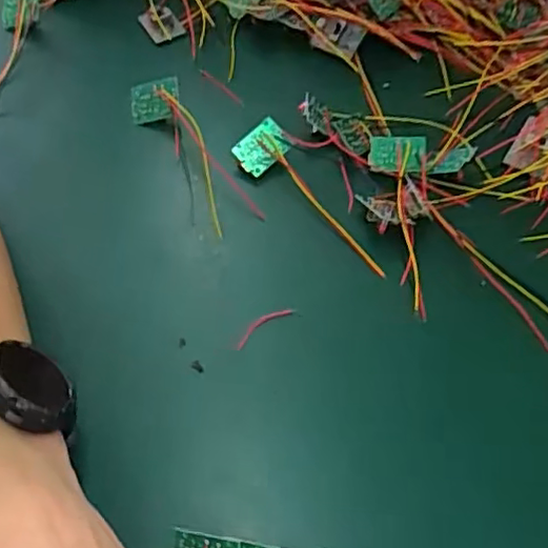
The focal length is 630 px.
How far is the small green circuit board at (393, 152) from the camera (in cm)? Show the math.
Opposite edges: (368, 154), (425, 155)
Real size: about 3.7 cm
Size in pixels = sqrt((425 - 368)^2 + (155 - 154)^2) = 57 px
Depth = focal length * real size / size in pixels = 630 * 3.7 / 57 = 40.9 cm
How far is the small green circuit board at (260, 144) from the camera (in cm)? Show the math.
Opposite edges: (240, 168), (282, 129)
Real size: about 3.8 cm
Size in pixels = sqrt((282 - 240)^2 + (168 - 129)^2) = 57 px
Depth = focal length * real size / size in pixels = 630 * 3.8 / 57 = 42.0 cm
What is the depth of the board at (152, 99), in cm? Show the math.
Opposite edges: (154, 80), (154, 123)
Real size: about 3.0 cm
Size in pixels = 123 - 80 = 43 px
Depth = focal length * real size / size in pixels = 630 * 3.0 / 43 = 44.0 cm
